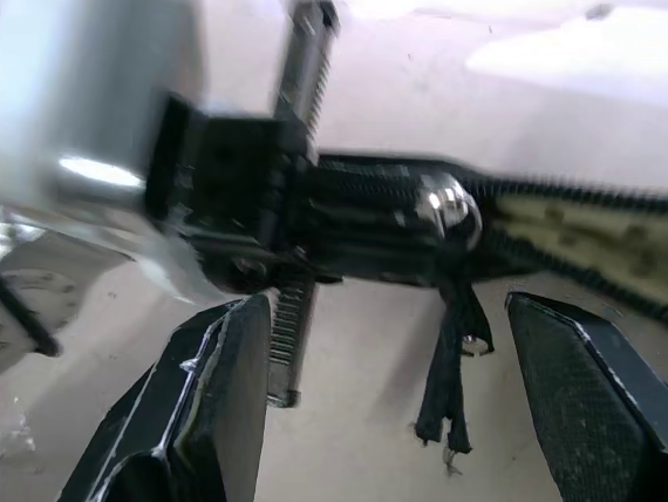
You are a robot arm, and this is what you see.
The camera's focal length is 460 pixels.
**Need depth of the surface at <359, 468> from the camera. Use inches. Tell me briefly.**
Along the camera's viewing axis, the surface at <359, 468> is 6.6 inches out.

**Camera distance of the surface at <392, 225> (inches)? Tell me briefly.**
Along the camera's viewing axis, the surface at <392, 225> is 4.2 inches out.

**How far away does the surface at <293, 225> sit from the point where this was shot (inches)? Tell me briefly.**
Seen from the camera, the surface at <293, 225> lies at a depth of 4.5 inches.

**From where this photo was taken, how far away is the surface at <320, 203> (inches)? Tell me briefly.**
From the lens, the surface at <320, 203> is about 4.4 inches away.

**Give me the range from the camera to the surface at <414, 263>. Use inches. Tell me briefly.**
From the viewpoint of this photo, the surface at <414, 263> is 4.3 inches away.

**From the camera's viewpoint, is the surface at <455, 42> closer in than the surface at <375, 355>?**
No.

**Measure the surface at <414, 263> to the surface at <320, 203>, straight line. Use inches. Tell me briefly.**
Measured point to point, the surface at <414, 263> and the surface at <320, 203> are 1.0 inches apart.

